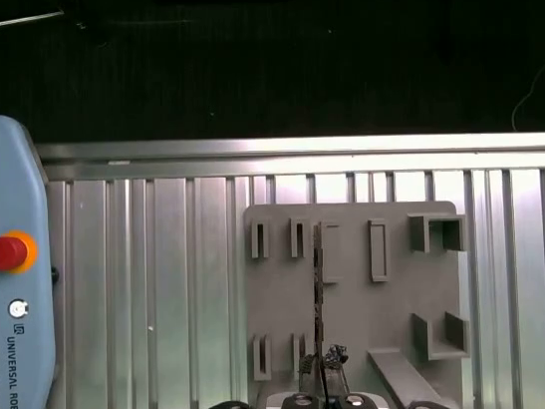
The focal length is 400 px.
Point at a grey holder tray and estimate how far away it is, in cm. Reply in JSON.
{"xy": [390, 266], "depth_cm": 37.0}
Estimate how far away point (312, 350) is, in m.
0.375
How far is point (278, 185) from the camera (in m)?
0.390
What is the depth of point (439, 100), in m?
1.186
